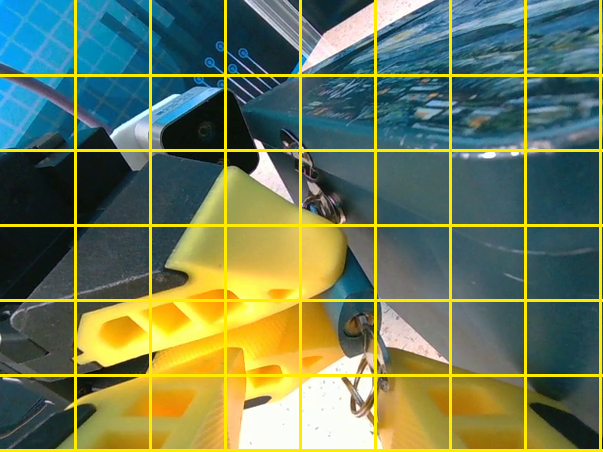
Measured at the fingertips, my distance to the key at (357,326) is 1.8 centimetres.
